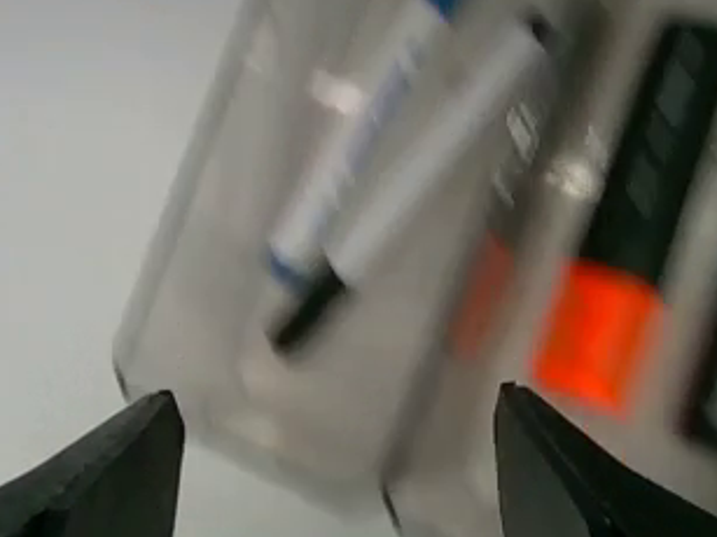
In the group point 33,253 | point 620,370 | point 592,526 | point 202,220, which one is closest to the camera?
point 592,526

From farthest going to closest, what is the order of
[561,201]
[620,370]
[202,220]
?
[202,220] → [561,201] → [620,370]

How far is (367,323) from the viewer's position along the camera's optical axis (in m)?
0.274

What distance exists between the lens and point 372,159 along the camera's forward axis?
11.07 inches

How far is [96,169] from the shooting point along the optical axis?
0.316 meters

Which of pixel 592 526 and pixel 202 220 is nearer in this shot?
pixel 592 526

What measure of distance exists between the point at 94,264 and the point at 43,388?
0.046 metres

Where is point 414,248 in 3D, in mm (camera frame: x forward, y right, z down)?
(272, 17, -6)

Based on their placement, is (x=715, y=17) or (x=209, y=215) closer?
(x=715, y=17)

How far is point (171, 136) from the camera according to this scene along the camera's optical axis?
0.307 metres

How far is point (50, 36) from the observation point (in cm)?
33.1

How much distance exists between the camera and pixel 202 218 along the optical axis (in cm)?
29.9

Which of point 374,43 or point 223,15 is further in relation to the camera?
point 223,15

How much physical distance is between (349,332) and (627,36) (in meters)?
0.116

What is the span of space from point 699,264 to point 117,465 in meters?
0.179

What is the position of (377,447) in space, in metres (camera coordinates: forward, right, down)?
(0.267, 0.005, 0.052)

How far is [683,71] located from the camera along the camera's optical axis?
0.238 meters

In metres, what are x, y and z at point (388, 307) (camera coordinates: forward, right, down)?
(0.272, 0.009, 0.011)

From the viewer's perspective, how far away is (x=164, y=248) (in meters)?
0.302

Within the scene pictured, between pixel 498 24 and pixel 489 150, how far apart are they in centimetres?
3.8

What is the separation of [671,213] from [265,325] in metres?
0.124

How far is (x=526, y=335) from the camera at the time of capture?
0.257m

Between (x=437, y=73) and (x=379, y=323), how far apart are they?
0.251ft
